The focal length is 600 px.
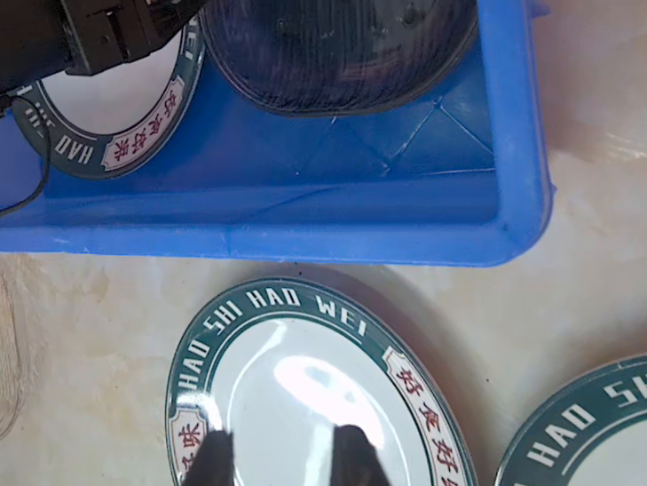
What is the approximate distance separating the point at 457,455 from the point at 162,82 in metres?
0.229

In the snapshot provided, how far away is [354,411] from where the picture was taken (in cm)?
31.9

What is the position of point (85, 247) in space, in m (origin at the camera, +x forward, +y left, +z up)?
(0.255, 0.103, 0.000)

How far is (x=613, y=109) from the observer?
0.237 m

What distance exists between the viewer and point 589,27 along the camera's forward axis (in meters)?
0.234

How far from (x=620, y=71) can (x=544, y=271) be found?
0.082 meters

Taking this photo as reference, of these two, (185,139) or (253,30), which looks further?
(185,139)

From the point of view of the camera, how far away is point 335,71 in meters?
0.264

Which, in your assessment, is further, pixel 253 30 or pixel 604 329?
pixel 253 30

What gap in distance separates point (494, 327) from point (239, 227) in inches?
5.06

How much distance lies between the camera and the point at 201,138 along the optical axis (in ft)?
1.092

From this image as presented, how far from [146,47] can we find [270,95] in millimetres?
76

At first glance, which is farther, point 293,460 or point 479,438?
point 293,460

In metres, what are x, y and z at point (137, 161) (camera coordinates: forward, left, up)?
(0.333, 0.108, 0.045)

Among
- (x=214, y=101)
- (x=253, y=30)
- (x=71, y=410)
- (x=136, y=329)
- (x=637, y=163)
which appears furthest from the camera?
(x=71, y=410)

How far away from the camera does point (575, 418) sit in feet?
0.844

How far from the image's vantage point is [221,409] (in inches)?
14.15

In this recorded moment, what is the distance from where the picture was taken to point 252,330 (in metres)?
0.335

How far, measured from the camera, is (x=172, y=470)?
14.52 inches

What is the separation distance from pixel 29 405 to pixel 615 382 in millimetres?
403

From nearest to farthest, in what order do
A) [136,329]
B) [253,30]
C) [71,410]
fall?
[253,30] → [136,329] → [71,410]

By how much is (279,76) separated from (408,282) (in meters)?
0.110

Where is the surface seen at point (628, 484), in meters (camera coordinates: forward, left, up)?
(0.262, -0.116, -0.083)
